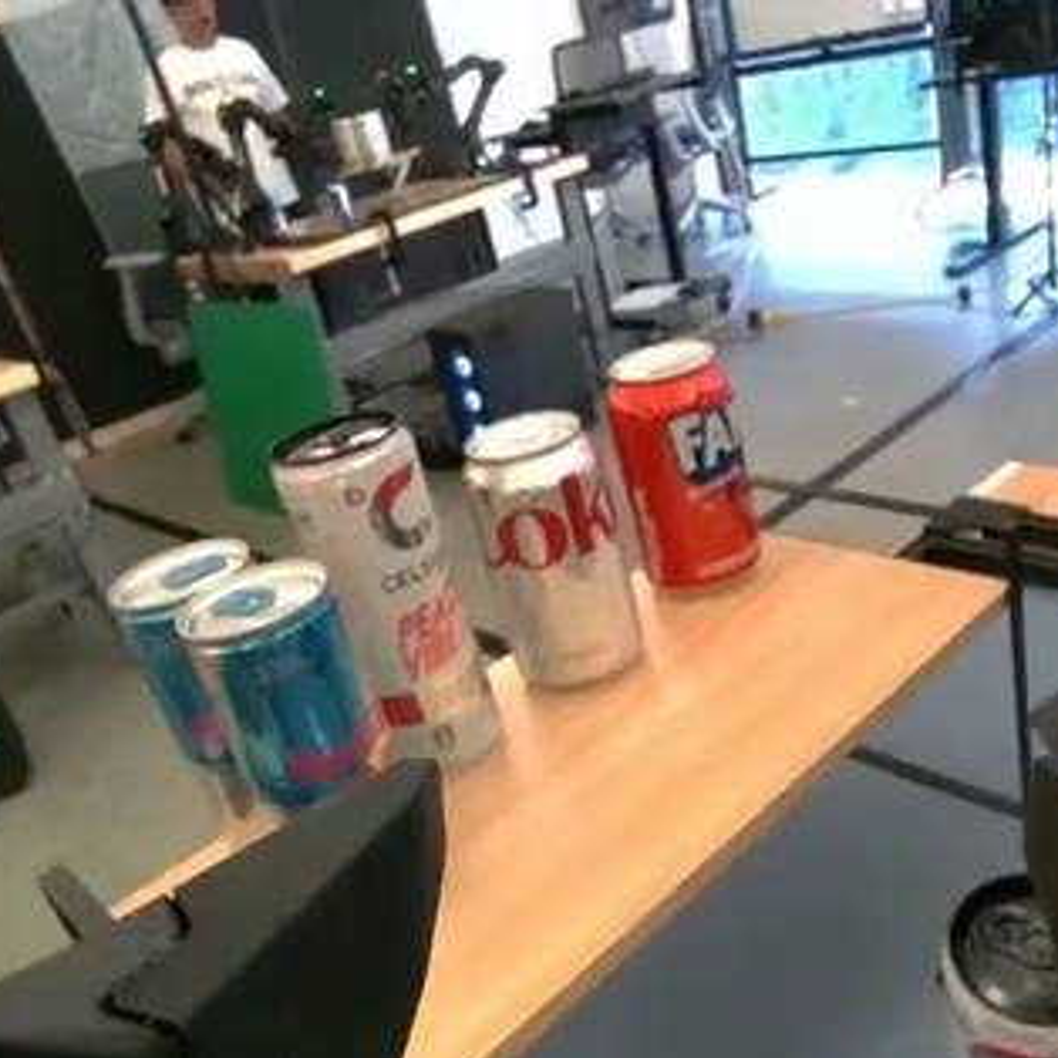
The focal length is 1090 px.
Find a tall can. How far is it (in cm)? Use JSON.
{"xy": [672, 426], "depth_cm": 50.3}
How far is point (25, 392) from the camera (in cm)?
192.7
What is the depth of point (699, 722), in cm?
46.8
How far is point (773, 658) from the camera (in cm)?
49.8
